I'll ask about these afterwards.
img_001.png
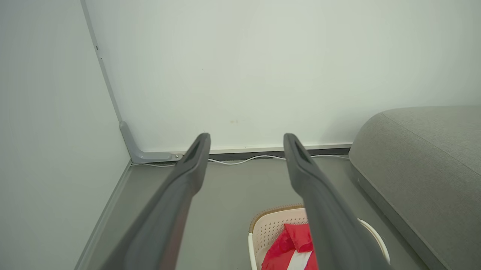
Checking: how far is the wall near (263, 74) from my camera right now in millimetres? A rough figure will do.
602 mm
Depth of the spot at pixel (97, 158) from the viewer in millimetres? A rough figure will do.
474 mm
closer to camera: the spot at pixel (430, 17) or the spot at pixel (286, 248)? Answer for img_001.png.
the spot at pixel (286, 248)
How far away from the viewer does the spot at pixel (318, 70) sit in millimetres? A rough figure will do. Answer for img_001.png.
618 mm
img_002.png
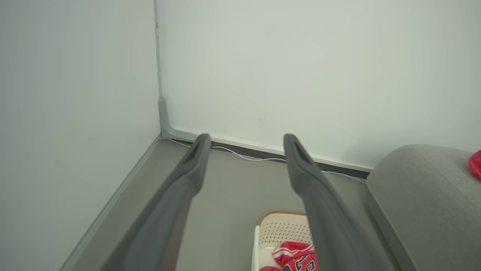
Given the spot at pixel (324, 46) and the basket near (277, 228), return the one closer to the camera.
the basket near (277, 228)
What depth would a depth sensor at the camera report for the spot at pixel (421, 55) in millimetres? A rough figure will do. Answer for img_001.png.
623 mm
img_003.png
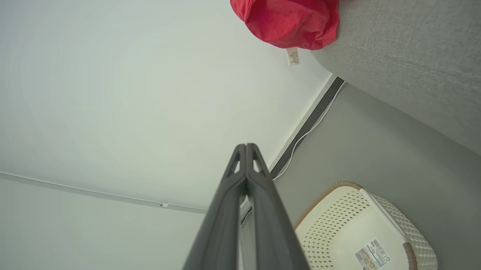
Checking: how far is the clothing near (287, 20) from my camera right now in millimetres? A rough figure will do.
249 mm
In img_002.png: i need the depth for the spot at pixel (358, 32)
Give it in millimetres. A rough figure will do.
516 mm
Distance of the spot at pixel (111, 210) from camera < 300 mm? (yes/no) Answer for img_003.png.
no
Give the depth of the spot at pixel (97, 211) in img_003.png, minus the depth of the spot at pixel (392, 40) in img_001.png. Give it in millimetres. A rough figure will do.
89 mm
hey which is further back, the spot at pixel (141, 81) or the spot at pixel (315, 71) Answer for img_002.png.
the spot at pixel (315, 71)
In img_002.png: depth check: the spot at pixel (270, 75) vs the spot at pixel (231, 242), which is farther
the spot at pixel (270, 75)
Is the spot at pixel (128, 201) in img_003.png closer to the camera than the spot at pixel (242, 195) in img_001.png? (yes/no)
no
